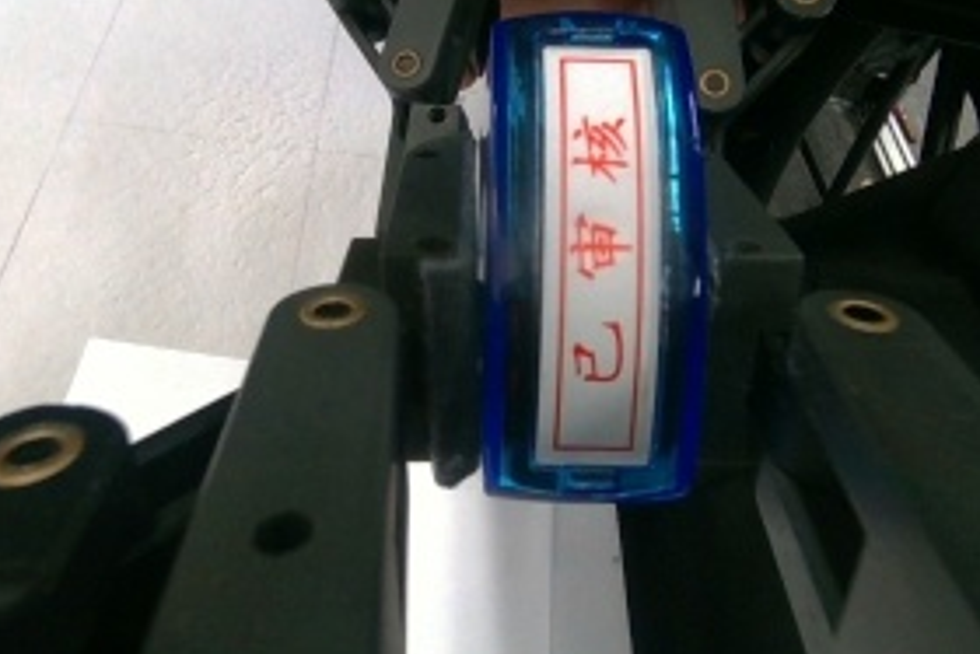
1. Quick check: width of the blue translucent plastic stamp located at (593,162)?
1.0 inches.
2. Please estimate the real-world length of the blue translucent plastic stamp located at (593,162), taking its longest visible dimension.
2.3 inches.
